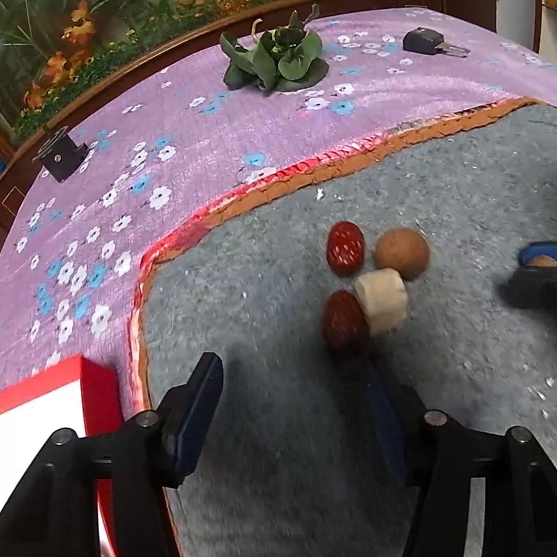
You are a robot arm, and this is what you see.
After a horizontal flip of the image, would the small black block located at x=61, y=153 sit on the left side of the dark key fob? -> no
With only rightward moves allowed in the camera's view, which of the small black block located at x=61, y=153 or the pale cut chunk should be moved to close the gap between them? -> the small black block
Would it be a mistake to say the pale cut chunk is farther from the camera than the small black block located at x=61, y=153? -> yes
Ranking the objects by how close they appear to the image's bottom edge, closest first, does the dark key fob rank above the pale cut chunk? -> no
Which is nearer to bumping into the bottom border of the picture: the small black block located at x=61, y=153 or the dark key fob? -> the small black block
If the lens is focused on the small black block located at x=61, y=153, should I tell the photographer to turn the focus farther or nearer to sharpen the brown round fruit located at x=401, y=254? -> nearer
